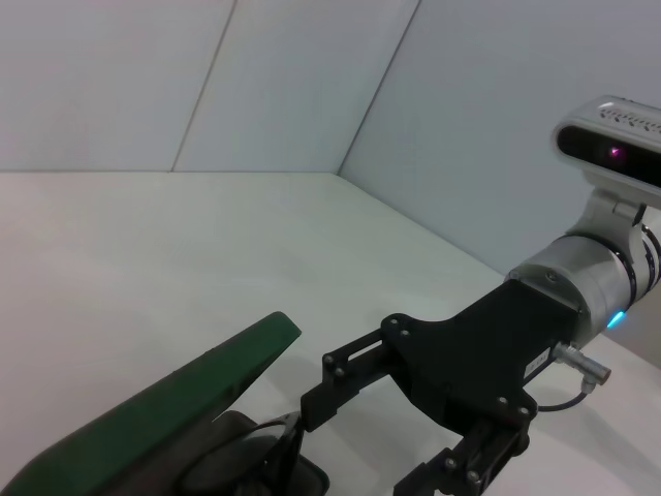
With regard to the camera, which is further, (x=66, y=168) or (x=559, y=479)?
(x=66, y=168)

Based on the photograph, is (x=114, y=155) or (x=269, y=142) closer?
(x=114, y=155)

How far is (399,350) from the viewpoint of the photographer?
0.28m

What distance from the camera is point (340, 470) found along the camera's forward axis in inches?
13.73

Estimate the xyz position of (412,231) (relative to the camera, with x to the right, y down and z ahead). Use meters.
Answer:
(0.124, -0.027, 0.879)

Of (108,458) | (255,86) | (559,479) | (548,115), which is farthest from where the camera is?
(548,115)

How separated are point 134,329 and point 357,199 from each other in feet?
1.83

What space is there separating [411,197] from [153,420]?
76.8 centimetres

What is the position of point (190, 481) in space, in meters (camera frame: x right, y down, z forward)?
(-0.055, 0.096, 0.264)

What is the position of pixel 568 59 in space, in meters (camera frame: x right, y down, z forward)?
(0.314, -0.246, 0.815)

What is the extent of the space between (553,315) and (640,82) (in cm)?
60.1

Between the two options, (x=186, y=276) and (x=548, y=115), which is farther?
(x=548, y=115)

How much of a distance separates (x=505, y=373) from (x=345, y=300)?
0.983 feet

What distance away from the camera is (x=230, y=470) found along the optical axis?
26.8 centimetres

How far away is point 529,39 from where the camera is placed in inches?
32.79

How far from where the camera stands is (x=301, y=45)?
2.332 feet

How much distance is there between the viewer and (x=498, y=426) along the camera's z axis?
0.810 ft

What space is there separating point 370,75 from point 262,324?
67.9 centimetres

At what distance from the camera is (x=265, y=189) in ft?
2.44

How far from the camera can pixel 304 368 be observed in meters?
0.43

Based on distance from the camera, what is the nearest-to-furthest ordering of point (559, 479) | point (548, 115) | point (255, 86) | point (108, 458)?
point (108, 458), point (559, 479), point (255, 86), point (548, 115)

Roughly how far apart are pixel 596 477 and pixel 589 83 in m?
0.53

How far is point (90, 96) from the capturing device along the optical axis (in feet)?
1.66
